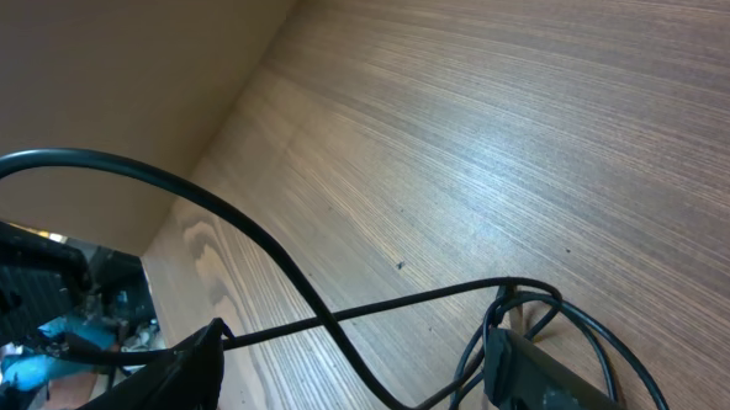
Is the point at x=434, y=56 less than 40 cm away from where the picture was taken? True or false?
false
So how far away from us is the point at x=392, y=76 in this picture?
Around 0.550 m.
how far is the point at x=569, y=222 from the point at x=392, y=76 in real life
They're about 0.310 m apart.
